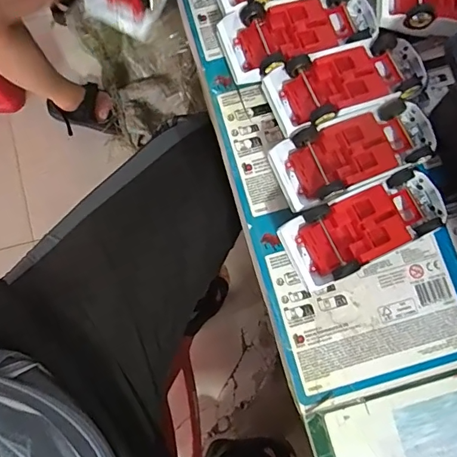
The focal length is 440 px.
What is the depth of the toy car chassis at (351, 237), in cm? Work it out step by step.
Endpoints: (291, 262), (434, 186)
Real size ~ 12.3 cm
Size in pixels = sqrt((434 - 291)**2 + (262 - 186)**2) = 162 px
Depth = focal length * real size / size in pixels = 440 * 12.3 / 162 = 33.4 cm
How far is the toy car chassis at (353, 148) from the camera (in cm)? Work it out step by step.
Endpoints: (276, 179), (428, 118)
Real size ~ 12.7 cm
Size in pixels = sqrt((428 - 276)**2 + (179 - 118)**2) = 164 px
Depth = focal length * real size / size in pixels = 440 * 12.7 / 164 = 34.1 cm
